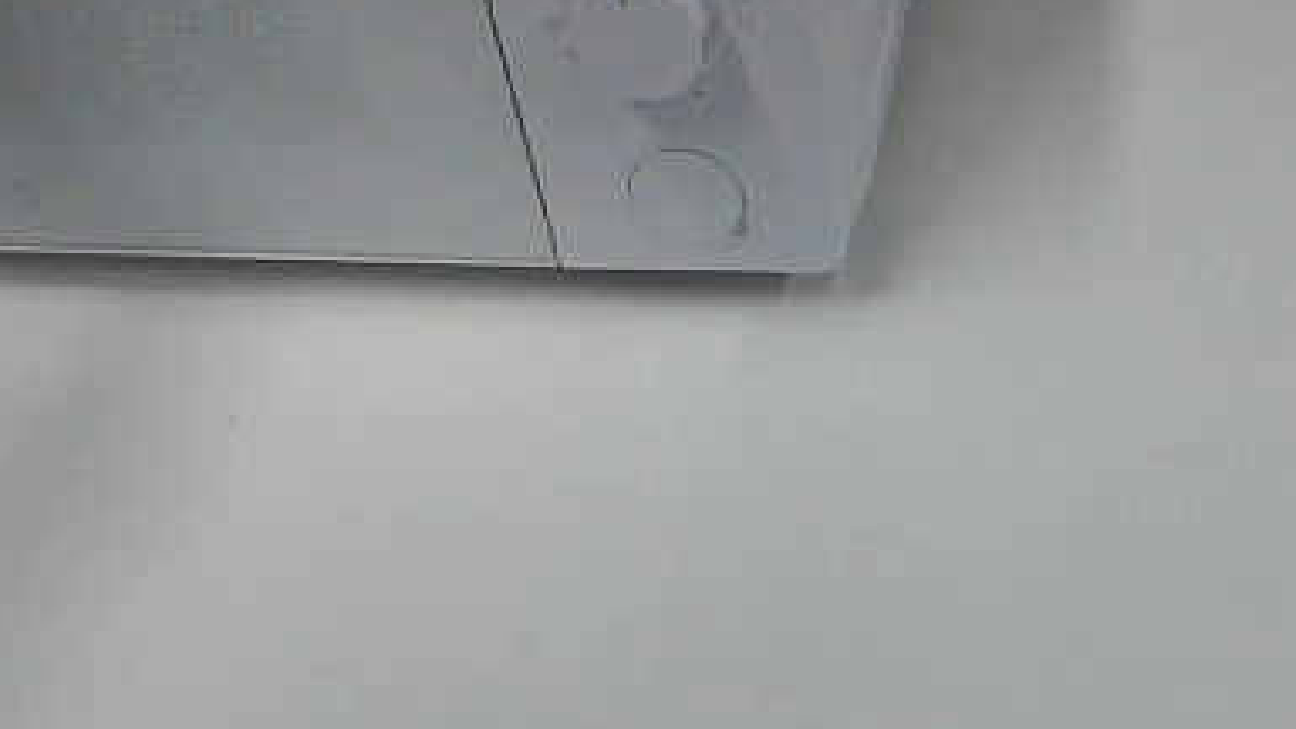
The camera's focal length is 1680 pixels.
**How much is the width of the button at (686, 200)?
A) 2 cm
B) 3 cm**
B)

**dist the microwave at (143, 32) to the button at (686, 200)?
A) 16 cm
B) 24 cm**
A)

